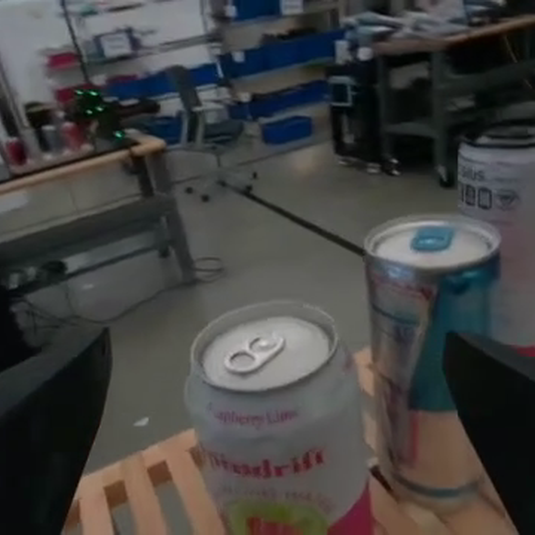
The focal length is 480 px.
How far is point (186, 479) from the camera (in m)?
0.28
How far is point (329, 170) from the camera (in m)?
4.26
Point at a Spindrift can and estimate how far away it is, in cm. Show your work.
Location: (271, 391)
Endpoints: (197, 433), (359, 412)
Apparent span = sqrt((359 - 197)^2 + (433 - 412)^2) = 163 px
True span: about 5.4 cm
Depth = focal length * true span / apparent span = 480 * 5.4 / 163 = 15.9 cm
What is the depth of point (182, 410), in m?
1.80
